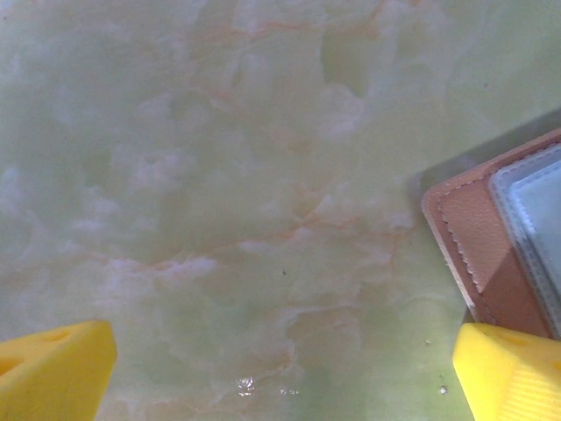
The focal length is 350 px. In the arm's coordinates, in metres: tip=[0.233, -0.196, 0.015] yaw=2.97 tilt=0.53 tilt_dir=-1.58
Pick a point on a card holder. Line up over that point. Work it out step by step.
Card holder: at (474, 210)
Where the gripper would land: (285, 313)
Error right in the image ≈ 0.051 m
Error up in the image ≈ 0.030 m
Image right, in the arm's axes = (cos(yaw), sin(yaw)) = (cos(2.97), sin(2.97)) = (-0.985, 0.171)
Image up, in the arm's axes = (-sin(yaw), cos(yaw)) = (-0.171, -0.985)
Move = error right × image right + error up × image up = 0.051 × (-0.985, 0.171) + 0.030 × (-0.171, -0.985) = (-0.055, -0.021) m
Target = tip + move = (0.233, -0.196) + (-0.055, -0.021) = (0.178, -0.217) m
Distance to move = √((-0.055)² + (-0.021)²) = 0.059 m
Already lined up (within 0.02 m)? 0.059 ≥ 0.02, so no
